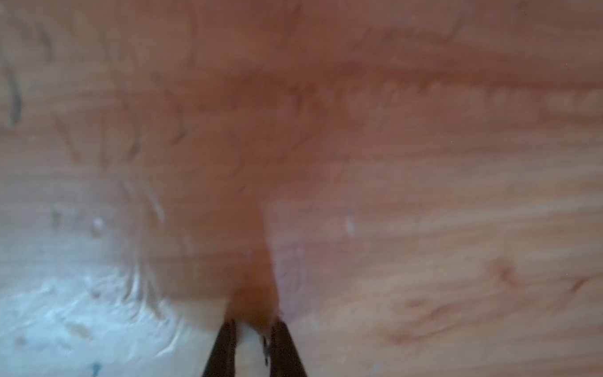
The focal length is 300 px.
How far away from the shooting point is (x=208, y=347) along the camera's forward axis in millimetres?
96

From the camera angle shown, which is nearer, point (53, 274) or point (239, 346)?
point (53, 274)

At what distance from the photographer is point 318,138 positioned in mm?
81

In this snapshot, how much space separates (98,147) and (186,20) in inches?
1.36

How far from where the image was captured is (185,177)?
0.073 m

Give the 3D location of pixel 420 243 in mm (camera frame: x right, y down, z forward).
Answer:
(38, 17, 107)

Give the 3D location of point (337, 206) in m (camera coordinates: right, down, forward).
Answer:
(0.010, 0.005, 0.091)

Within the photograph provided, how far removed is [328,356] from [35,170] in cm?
10.7

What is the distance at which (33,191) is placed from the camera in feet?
0.203

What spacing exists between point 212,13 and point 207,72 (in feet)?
0.039

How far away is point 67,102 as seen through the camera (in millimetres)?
58

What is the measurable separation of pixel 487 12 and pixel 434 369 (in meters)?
0.122

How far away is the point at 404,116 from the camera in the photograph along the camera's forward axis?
87mm

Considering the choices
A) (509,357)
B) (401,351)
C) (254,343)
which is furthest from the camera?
(509,357)

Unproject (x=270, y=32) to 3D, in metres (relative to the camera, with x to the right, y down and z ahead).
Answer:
(-0.008, -0.034, 0.067)

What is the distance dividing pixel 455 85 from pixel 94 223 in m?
0.103

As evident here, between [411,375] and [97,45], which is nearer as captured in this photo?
[97,45]

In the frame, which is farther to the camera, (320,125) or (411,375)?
(411,375)

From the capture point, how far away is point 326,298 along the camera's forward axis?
103mm

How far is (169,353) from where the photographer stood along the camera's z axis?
0.301 ft

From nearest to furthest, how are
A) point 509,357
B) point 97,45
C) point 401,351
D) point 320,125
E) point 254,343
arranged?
point 97,45, point 320,125, point 254,343, point 401,351, point 509,357

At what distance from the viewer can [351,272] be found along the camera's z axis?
0.337 feet

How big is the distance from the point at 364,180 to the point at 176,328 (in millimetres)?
71
